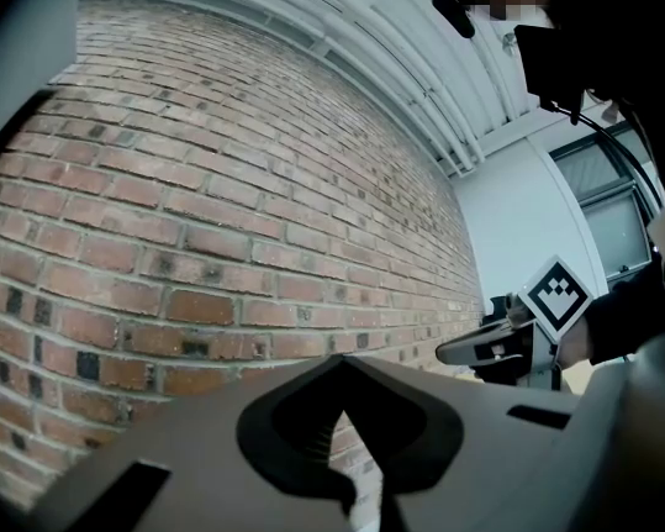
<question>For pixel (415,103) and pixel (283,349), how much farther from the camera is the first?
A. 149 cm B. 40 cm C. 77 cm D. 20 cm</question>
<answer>C</answer>
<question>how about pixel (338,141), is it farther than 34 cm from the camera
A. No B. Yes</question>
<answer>B</answer>
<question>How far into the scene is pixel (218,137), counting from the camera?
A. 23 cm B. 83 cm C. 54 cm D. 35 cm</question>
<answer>D</answer>
